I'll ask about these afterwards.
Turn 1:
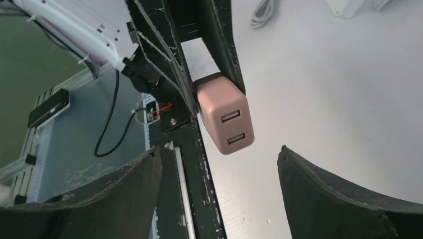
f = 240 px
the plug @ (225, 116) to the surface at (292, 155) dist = 5 cm
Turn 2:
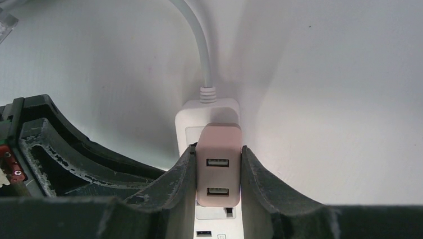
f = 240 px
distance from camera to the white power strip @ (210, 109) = 17 cm
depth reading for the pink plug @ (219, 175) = 13 cm
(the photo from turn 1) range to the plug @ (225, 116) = 14 cm
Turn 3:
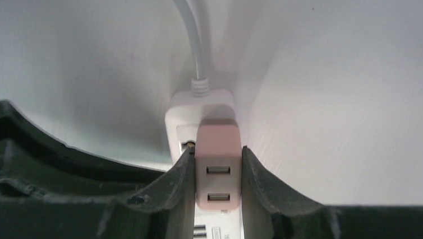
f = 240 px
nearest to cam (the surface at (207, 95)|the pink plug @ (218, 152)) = the pink plug @ (218, 152)
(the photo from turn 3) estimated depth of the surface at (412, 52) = 17 cm
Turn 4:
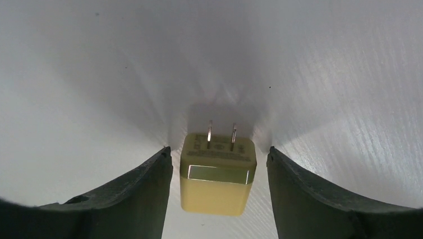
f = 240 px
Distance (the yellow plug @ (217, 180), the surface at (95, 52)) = 9 cm
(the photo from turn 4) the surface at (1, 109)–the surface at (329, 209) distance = 18 cm
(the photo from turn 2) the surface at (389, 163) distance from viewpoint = 20 cm
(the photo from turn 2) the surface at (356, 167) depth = 20 cm
